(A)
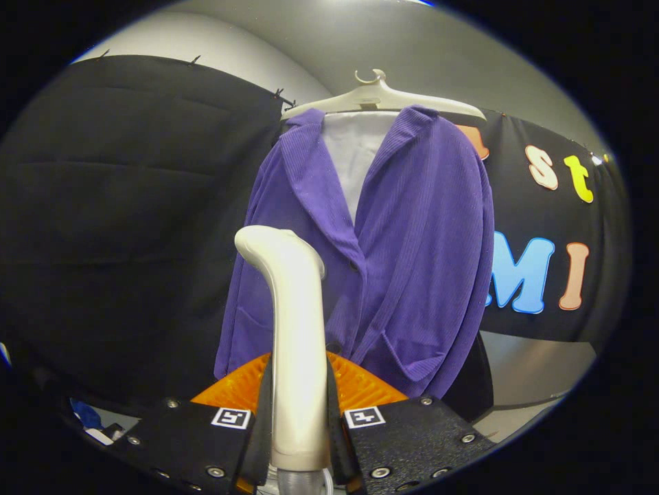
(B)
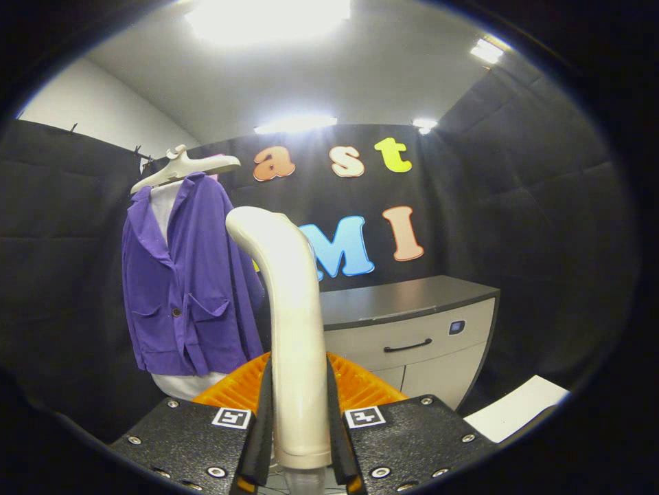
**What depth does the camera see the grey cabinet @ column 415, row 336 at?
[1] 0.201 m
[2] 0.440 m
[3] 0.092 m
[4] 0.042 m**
2

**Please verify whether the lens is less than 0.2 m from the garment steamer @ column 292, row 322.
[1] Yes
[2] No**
1

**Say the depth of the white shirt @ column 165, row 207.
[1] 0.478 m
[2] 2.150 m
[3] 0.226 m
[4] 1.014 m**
1

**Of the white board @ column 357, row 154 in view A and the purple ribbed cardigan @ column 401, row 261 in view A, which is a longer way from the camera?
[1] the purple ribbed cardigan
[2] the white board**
2

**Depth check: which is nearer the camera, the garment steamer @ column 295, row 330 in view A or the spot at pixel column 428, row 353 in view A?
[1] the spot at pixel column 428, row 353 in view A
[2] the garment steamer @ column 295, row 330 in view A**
2

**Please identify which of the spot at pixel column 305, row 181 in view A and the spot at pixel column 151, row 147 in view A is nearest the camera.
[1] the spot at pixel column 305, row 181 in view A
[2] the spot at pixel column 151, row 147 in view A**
1

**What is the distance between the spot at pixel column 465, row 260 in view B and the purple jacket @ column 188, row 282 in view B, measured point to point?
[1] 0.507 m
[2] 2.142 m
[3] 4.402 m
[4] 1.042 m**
4

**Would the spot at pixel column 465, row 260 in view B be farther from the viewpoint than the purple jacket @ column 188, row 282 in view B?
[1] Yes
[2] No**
1

